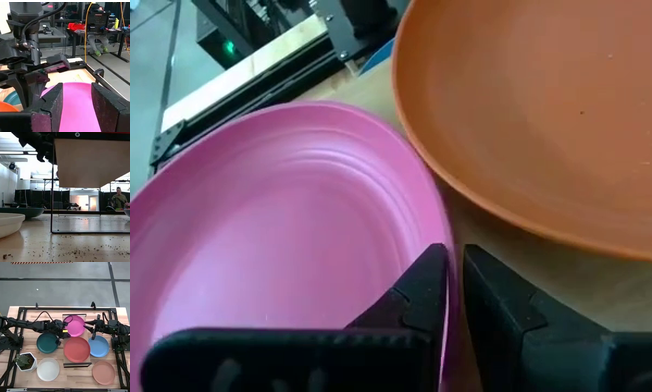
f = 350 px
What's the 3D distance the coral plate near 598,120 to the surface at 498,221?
Measured in 3D, the distance from the coral plate near 598,120 to the surface at 498,221 is 5.4 centimeters.
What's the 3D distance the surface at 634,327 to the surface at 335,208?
Measured in 3D, the distance from the surface at 634,327 to the surface at 335,208 is 12.1 centimeters.
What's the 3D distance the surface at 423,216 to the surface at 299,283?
Measured in 3D, the distance from the surface at 423,216 to the surface at 299,283 is 6.5 centimeters.
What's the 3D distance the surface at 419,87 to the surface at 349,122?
Measured in 3D, the distance from the surface at 419,87 to the surface at 349,122 is 3.5 centimeters.
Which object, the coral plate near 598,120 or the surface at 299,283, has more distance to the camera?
Seen from the camera, of the coral plate near 598,120 and the surface at 299,283 the further one is the surface at 299,283.
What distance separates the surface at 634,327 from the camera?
The camera depth at the surface at 634,327 is 9.2 centimeters.
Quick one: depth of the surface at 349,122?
The surface at 349,122 appears at a camera distance of 16.2 centimeters.
